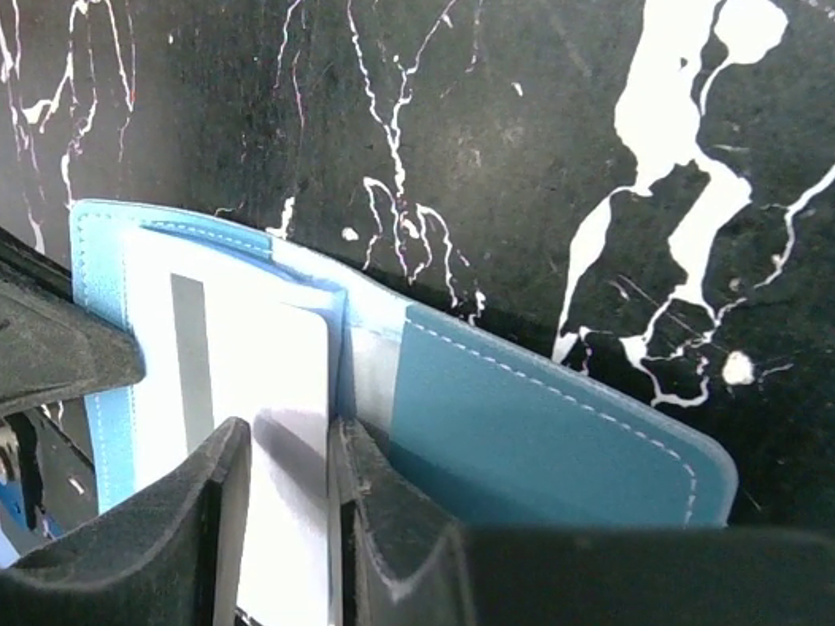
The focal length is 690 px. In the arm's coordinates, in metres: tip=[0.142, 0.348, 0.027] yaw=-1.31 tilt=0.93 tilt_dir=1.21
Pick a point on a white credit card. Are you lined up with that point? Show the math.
White credit card: pixel (234, 343)
Going straight down, the gripper lands at: (295, 427)
Error right in the image: about -0.019 m
Error up in the image: about 0.015 m
Image right, in the arm's axes = (cos(yaw), sin(yaw)) = (cos(-1.31), sin(-1.31)) = (0.258, -0.966)
Image up, in the arm's axes = (-sin(yaw), cos(yaw)) = (0.966, 0.258)
Move = error right * image right + error up * image up = -0.019 * (0.258, -0.966) + 0.015 * (0.966, 0.258) = (0.010, 0.022) m
Target = tip + move = (0.142, 0.348) + (0.010, 0.022) = (0.152, 0.370) m
Length of the move = sqrt(0.010^2 + 0.022^2) = 0.024 m
Lined up (within 0.02 m)? 0.024 >= 0.02, so no
